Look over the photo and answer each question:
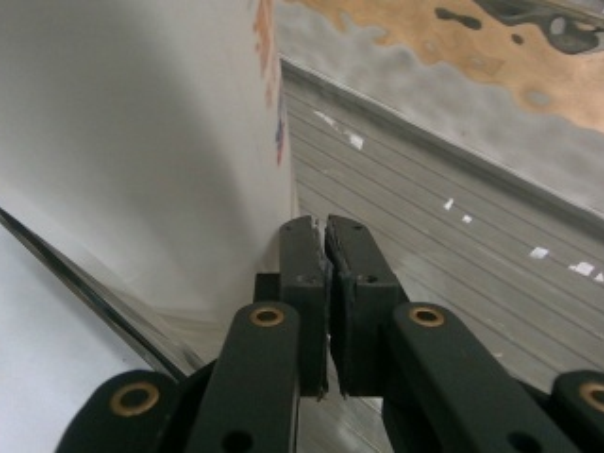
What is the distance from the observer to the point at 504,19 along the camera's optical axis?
0.142m

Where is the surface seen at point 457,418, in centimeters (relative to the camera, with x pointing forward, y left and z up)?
(5.1, -1.9, -2.3)

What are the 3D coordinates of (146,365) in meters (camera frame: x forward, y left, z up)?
(0.158, 0.061, -0.054)

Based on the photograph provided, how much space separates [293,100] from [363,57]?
1.64 inches

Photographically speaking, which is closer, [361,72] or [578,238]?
[578,238]

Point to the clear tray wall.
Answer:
[544,85]

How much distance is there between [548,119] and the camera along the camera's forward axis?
0.159m

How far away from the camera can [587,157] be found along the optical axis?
161 mm

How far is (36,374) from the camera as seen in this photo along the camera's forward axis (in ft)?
0.517

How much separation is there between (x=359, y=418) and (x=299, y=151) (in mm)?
120

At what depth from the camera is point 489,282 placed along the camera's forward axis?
16.6 centimetres

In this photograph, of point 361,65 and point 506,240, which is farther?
point 361,65

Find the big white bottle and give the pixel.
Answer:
(93, 142)

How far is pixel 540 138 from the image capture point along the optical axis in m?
0.167

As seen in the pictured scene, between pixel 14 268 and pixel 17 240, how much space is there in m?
0.015

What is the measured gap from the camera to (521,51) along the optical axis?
146mm

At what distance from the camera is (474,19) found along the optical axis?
148 millimetres

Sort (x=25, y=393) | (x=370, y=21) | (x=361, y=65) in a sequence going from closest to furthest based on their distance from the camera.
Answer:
(x=25, y=393), (x=370, y=21), (x=361, y=65)

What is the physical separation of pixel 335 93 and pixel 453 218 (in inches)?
3.52
